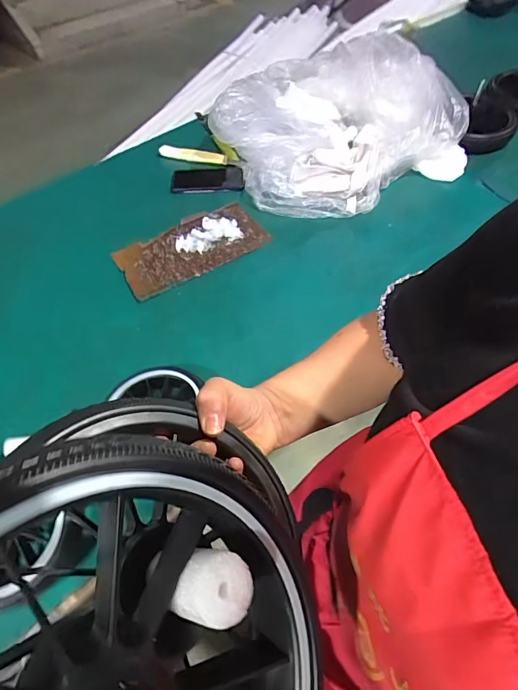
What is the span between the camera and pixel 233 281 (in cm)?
76.7

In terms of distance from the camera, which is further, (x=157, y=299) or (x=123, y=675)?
(x=157, y=299)

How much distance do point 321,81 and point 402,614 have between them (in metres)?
1.092

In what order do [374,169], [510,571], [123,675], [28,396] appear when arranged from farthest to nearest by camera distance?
[374,169]
[28,396]
[510,571]
[123,675]

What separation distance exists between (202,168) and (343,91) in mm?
394

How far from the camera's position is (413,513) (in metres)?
0.241

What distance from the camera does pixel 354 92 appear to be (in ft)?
3.185

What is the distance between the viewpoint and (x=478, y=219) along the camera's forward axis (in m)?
0.818

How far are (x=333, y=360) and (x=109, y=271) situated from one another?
0.529 meters

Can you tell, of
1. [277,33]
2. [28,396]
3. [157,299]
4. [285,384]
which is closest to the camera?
[285,384]

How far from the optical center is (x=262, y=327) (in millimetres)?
712

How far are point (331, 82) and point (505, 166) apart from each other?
0.450 meters

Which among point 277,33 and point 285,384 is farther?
point 277,33

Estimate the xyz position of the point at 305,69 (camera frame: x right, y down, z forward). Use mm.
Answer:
(112, -668, 973)

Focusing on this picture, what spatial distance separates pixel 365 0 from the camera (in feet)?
5.800

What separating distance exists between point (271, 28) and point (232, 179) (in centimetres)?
123.3

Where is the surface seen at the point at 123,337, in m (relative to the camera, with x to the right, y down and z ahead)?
(-0.231, -0.013, 0.686)

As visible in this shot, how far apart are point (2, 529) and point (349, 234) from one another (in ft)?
2.598

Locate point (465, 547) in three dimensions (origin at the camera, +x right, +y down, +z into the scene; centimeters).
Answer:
(11.0, 10.8, 21.4)

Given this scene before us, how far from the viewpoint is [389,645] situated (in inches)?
10.36

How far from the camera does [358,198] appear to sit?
2.818ft

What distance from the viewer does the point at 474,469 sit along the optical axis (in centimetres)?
21.4
